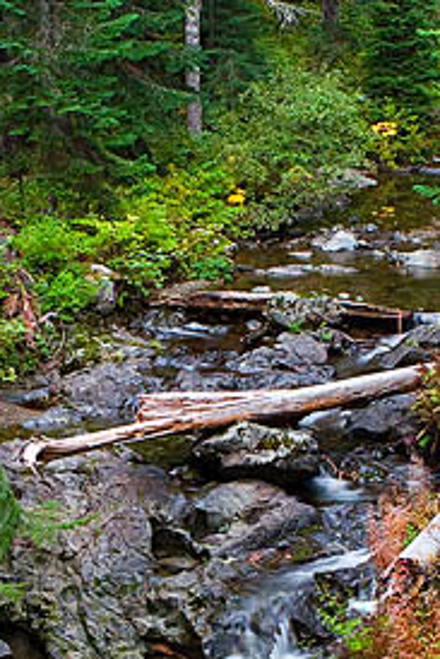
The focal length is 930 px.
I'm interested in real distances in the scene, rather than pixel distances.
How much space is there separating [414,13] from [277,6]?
199 inches

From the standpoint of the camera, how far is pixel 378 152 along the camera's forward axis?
86.9 feet

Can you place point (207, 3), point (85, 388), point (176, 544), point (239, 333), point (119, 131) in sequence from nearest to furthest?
1. point (176, 544)
2. point (85, 388)
3. point (239, 333)
4. point (119, 131)
5. point (207, 3)

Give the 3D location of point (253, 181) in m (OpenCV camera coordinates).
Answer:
(0.81, -3.30, 22.07)

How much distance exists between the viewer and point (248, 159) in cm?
2227

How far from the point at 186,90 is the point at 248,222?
3.96 metres

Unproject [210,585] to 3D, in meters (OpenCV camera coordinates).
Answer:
(-0.10, 2.43, 8.71)

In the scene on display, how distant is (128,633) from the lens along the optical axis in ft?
26.4

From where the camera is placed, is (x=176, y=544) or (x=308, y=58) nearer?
(x=176, y=544)

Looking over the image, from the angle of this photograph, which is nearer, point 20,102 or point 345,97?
point 20,102

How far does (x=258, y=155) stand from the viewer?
896 inches

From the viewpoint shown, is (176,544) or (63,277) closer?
(176,544)

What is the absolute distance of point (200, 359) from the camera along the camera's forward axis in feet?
46.6

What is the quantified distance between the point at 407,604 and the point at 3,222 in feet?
41.0

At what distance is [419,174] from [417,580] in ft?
65.0

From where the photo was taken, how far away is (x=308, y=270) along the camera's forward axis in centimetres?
1839

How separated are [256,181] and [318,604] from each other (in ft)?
49.0

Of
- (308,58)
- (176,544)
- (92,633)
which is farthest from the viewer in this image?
(308,58)

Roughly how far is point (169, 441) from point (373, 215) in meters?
12.1

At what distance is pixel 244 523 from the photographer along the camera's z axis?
977cm

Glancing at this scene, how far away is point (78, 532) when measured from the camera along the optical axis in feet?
30.3

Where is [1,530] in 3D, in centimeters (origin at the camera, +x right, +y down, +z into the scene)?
(-140, 130, 605)

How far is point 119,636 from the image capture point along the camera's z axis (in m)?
7.99
